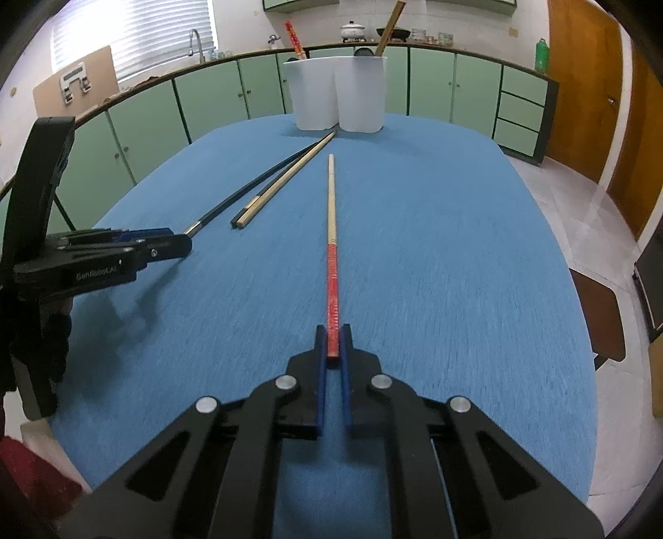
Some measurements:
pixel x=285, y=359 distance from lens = 121 mm
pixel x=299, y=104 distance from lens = 333 mm
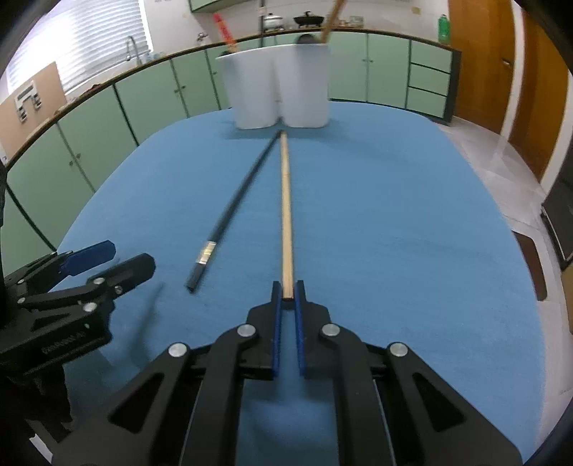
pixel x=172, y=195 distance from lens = 214 mm
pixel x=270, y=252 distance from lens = 153 mm
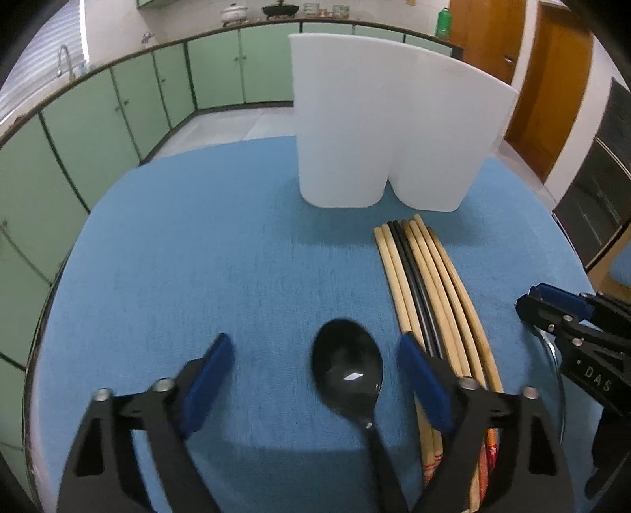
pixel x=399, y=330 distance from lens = 125 mm
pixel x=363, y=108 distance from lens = 105 mm
